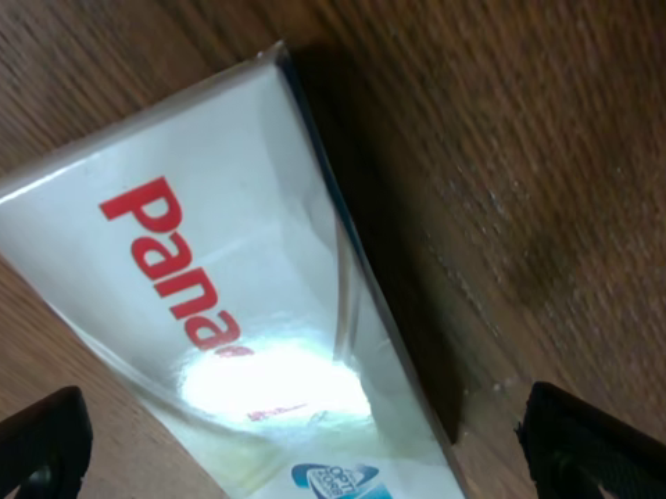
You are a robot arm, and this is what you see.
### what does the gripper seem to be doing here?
reaching for the white box

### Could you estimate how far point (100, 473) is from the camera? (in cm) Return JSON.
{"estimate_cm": 13.5}

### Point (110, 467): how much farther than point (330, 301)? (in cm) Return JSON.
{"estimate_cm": 6.3}

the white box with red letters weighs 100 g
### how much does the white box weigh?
100 g

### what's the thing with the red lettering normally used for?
holding packaged medicine tablets

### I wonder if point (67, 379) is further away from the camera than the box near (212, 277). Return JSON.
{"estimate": true}

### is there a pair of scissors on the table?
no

